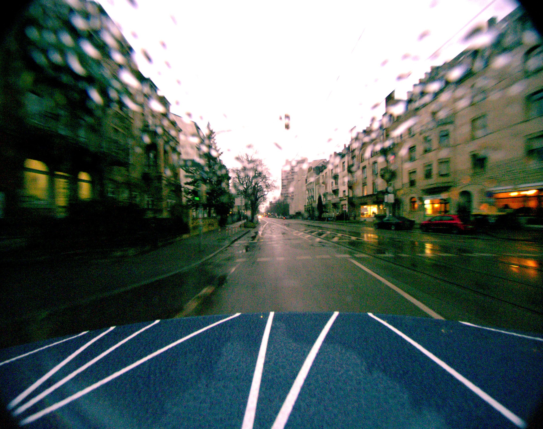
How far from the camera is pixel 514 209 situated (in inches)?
629

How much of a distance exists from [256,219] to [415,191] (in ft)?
92.1

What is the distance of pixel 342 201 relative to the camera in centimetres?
4755

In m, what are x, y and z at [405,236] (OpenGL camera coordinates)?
(9.32, -1.42, -13.40)

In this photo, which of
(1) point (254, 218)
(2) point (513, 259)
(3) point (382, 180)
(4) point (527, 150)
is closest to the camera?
(2) point (513, 259)

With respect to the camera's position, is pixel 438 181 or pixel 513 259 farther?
pixel 438 181

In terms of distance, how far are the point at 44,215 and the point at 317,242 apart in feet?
47.4

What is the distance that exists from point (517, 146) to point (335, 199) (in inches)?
1332

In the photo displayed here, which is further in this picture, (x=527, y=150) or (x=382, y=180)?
(x=382, y=180)

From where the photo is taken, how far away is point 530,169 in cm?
1474

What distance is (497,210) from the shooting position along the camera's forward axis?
1722 centimetres

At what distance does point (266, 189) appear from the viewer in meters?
45.0

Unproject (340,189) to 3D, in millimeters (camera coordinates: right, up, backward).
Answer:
(17139, 6787, -48258)

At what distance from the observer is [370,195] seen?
35930 millimetres

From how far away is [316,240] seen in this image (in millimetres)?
11687

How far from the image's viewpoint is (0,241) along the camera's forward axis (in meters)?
6.52

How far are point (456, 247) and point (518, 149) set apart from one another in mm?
14493

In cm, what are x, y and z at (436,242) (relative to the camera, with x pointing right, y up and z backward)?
(911, -145, -1062)

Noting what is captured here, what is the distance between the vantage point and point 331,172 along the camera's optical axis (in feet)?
179

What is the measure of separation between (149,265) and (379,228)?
23.7m

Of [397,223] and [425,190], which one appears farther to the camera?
[425,190]

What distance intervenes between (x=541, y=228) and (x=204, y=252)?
936 inches

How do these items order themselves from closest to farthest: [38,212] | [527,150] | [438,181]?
[38,212] < [527,150] < [438,181]
